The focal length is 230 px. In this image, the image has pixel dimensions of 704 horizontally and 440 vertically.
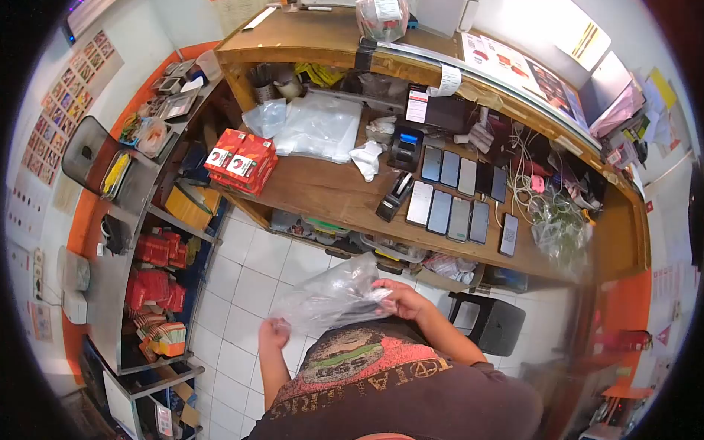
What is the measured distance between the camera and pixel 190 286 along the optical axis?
136.8 centimetres

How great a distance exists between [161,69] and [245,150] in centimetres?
162.9

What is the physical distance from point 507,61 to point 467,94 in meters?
0.331

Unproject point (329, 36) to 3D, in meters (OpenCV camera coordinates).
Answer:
(-0.072, -0.555, 0.530)

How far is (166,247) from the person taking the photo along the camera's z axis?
1176 millimetres

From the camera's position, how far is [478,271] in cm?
115.2

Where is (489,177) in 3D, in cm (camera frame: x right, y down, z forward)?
(57.8, -17.3, 82.5)

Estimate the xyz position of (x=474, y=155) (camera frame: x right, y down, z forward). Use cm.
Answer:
(52.2, -27.3, 85.1)

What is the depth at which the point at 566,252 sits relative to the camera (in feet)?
2.459

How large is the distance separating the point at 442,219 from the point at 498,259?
0.289m

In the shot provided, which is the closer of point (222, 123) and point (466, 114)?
point (466, 114)

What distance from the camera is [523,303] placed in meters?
1.354

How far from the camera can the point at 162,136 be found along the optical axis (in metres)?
0.780

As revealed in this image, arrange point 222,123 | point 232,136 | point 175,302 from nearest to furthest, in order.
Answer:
point 232,136, point 175,302, point 222,123

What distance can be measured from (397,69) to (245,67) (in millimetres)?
655

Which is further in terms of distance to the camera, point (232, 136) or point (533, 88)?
point (232, 136)

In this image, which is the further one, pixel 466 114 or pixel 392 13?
pixel 466 114

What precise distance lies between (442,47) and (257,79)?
74.6 centimetres

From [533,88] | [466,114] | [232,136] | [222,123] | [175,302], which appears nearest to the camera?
[533,88]

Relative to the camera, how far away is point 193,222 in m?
1.336

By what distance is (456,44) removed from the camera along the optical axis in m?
0.545

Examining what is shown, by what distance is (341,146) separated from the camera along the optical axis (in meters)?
0.849

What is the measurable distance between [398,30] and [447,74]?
0.594 ft
